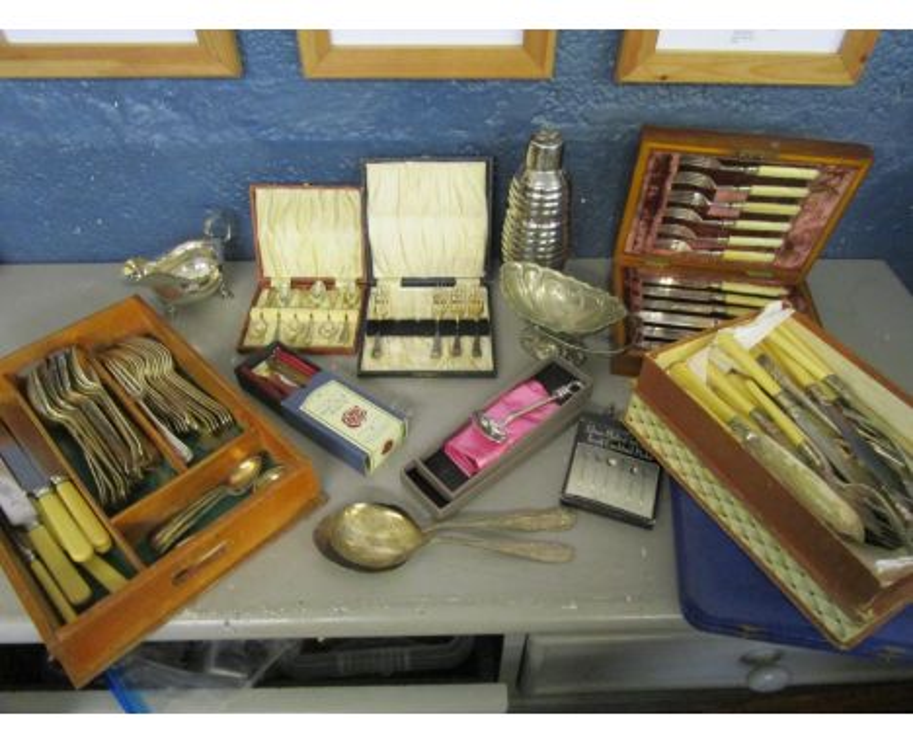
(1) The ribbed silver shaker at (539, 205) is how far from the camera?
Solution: Along the camera's viewing axis, the ribbed silver shaker at (539, 205) is 98.3 centimetres out.
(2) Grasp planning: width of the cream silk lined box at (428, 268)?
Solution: The width across the cream silk lined box at (428, 268) works out to 12.9 centimetres.
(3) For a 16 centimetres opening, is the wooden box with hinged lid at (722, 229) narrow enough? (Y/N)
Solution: N
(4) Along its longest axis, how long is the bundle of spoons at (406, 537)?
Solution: The actual length of the bundle of spoons at (406, 537) is close to 23.7 centimetres.
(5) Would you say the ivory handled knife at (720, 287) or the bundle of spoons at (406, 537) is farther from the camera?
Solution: Depth comparison of the ivory handled knife at (720, 287) and the bundle of spoons at (406, 537): the farther is the ivory handled knife.
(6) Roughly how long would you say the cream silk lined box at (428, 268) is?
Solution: Judging from the image, the cream silk lined box at (428, 268) is about 24.3 centimetres long.
